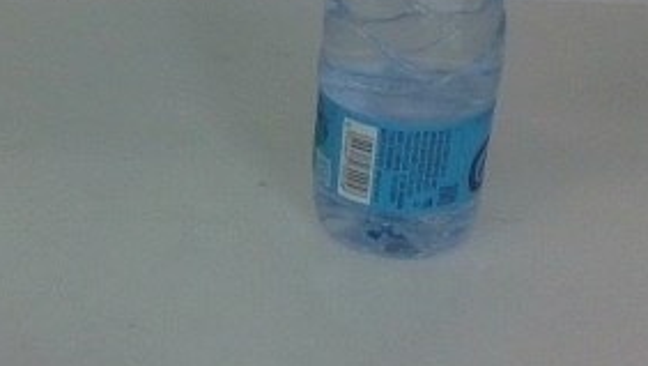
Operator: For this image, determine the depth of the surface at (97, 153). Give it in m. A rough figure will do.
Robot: The surface at (97, 153) has a depth from the camera of 0.45 meters.
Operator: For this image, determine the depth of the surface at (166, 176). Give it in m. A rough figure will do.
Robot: The surface at (166, 176) has a depth from the camera of 0.44 meters.
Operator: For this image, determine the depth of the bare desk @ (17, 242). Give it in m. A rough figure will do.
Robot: The bare desk @ (17, 242) has a depth from the camera of 0.39 meters.
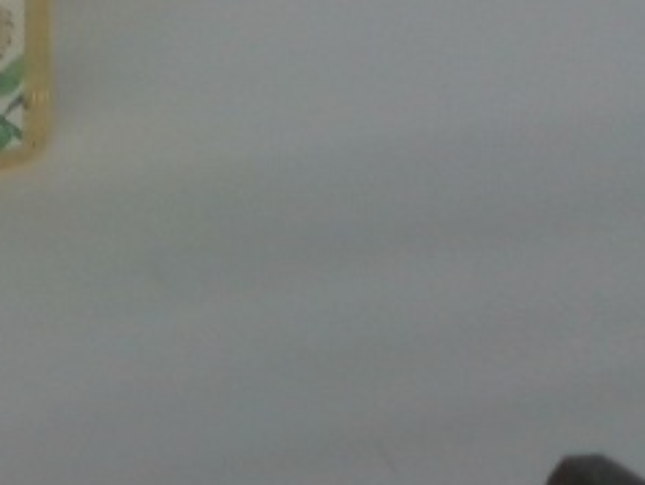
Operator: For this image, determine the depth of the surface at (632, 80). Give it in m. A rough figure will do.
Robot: The surface at (632, 80) has a depth from the camera of 0.47 meters.
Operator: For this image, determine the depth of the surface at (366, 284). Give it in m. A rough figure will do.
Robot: The surface at (366, 284) has a depth from the camera of 0.36 meters.
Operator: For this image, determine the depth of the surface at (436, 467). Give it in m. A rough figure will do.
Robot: The surface at (436, 467) has a depth from the camera of 0.31 meters.
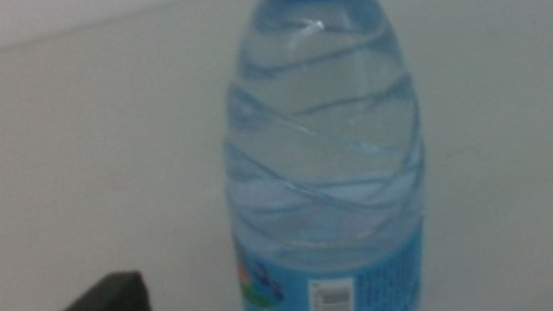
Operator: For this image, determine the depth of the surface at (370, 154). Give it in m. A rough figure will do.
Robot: The surface at (370, 154) has a depth from the camera of 0.24 meters.
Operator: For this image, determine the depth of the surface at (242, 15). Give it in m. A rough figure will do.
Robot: The surface at (242, 15) has a depth from the camera of 0.55 meters.
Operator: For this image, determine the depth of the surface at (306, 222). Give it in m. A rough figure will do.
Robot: The surface at (306, 222) has a depth from the camera of 0.25 meters.
